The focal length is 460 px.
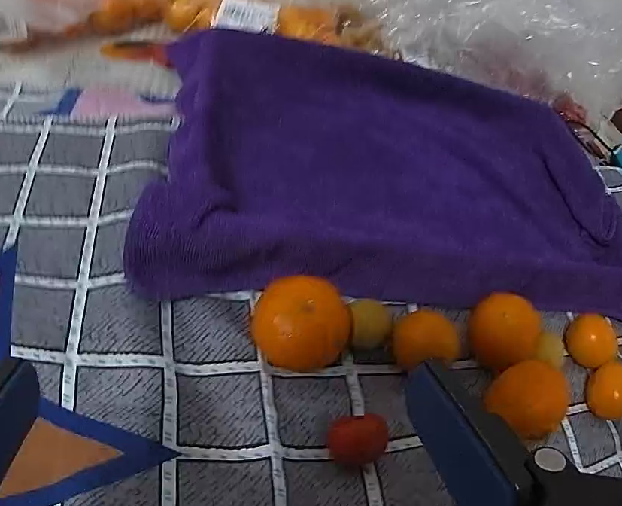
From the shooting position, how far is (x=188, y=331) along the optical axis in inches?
7.66

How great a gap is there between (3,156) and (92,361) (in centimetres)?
14.7

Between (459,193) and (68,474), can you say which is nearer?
(68,474)

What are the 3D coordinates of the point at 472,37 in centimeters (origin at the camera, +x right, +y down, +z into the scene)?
(15.5, -19.0, 37.2)

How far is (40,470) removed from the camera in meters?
0.134

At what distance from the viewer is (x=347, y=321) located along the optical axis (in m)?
0.196

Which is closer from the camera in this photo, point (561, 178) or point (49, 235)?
point (49, 235)

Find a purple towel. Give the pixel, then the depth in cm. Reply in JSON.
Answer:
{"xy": [374, 167], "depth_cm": 30.2}

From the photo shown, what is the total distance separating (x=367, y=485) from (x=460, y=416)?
0.100 metres

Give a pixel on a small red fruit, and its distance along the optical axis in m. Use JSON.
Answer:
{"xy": [356, 437], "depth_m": 0.168}

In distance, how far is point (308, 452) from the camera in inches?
6.84

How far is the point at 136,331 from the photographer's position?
7.09 inches

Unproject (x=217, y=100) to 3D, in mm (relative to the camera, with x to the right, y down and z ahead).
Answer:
(-54, -91, 262)

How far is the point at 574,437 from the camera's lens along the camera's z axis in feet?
0.701

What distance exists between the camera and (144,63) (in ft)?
1.052

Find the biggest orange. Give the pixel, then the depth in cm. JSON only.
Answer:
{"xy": [300, 321], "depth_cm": 18.3}

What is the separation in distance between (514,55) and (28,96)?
415mm

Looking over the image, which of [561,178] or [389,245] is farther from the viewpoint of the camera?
[561,178]

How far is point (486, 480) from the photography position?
75 mm

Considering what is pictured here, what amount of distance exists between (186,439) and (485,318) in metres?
0.152
